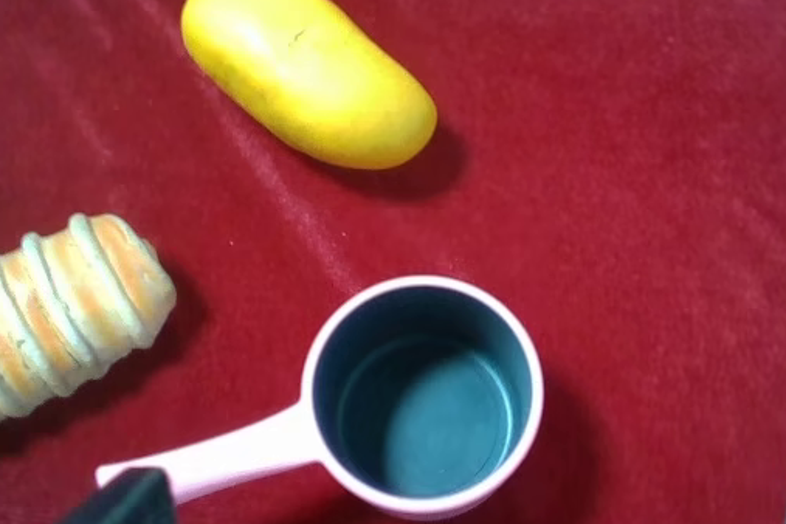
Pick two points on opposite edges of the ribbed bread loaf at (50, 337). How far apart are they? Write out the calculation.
Real span ≈ 5.9 cm
Endpoints: (10, 254), (75, 388)
Span in the image = √((75 - 10)² + (388 - 254)²) = 149 px
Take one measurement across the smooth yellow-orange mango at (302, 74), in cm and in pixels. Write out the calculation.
Real span ≈ 5.9 cm
Endpoints: (259, 121), (352, 21)
Span in the image = √((352 - 259)² + (121 - 21)²) = 137 px
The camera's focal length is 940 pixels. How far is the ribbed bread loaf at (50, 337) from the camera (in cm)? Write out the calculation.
Depth = focal length · real span / span in the image = 940 · 5.9 / 149 = 37.2 cm
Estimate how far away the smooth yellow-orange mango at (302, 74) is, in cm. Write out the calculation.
Depth = focal length · real span / span in the image = 940 · 5.9 / 137 = 40.5 cm
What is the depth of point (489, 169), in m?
0.438
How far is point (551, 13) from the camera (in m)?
0.472
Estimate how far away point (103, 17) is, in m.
0.461
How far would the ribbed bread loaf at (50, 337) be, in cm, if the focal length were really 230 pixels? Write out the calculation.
Depth = focal length · real span / span in the image = 230 · 5.9 / 149 = 9.1 cm
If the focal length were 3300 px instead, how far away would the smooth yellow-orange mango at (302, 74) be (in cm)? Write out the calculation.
Depth = focal length · real span / span in the image = 3300 · 5.9 / 137 = 142.1 cm
